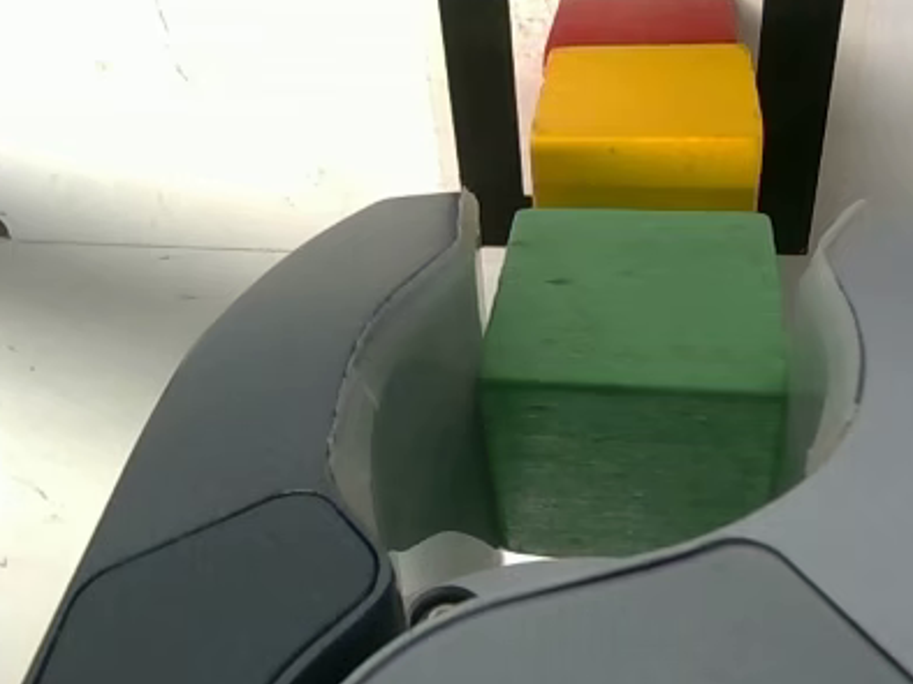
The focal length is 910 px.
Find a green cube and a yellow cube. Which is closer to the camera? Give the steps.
Green cube: pixel (636, 348), depth ≈ 11.8 cm
Yellow cube: pixel (640, 124), depth ≈ 16.1 cm
Compare the depths: 11.8 < 16.1
Closer to the camera: green cube
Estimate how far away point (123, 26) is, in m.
0.250
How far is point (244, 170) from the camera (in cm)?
27.2
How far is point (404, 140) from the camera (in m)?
0.255
